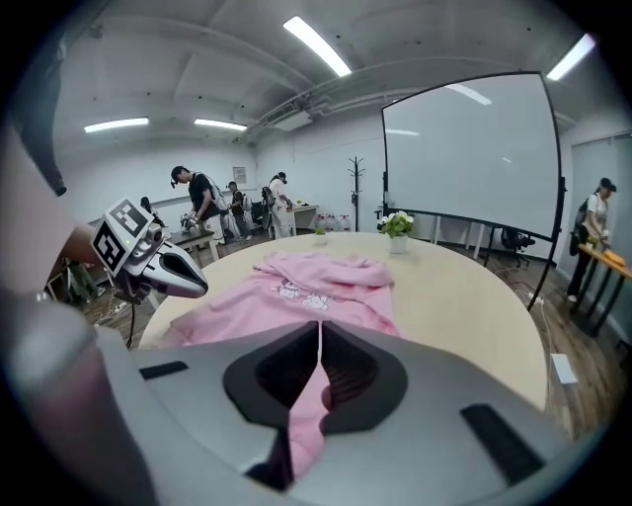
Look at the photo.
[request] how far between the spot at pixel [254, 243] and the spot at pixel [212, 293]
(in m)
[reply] approx. 3.44 meters
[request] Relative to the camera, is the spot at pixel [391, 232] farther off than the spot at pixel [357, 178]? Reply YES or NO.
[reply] NO
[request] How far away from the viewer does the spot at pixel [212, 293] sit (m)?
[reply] approx. 0.34 meters
